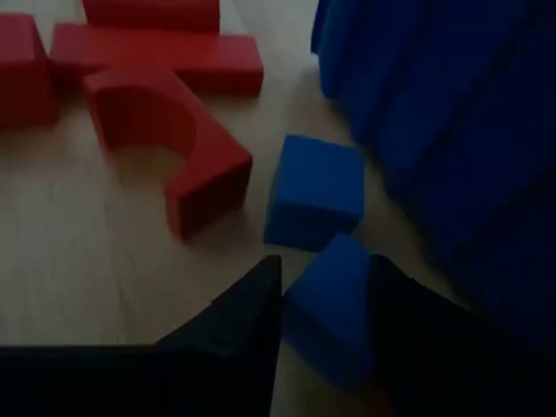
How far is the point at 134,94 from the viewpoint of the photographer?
0.436 ft

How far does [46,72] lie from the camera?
0.142 m

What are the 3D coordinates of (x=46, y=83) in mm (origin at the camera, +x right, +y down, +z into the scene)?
(-86, -46, 141)

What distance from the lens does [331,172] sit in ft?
0.421

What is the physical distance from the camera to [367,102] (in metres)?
0.149

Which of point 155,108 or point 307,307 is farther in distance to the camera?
point 155,108

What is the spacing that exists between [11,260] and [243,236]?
0.075 meters

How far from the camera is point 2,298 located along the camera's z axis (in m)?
0.113

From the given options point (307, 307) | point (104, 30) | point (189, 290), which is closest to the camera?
point (307, 307)

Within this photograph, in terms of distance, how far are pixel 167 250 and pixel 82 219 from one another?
31mm

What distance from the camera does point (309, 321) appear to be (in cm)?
10.5

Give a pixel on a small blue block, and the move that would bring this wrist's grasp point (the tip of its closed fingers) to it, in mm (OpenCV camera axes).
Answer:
(327, 304), offset (0, 8, -4)

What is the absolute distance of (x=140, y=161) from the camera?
149mm

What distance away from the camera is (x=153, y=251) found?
0.427 ft

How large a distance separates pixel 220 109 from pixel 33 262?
95 millimetres

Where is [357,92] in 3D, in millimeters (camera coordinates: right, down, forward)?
(33, -48, 156)

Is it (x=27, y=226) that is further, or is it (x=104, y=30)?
(x=104, y=30)

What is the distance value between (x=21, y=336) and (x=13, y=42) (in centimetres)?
9.8
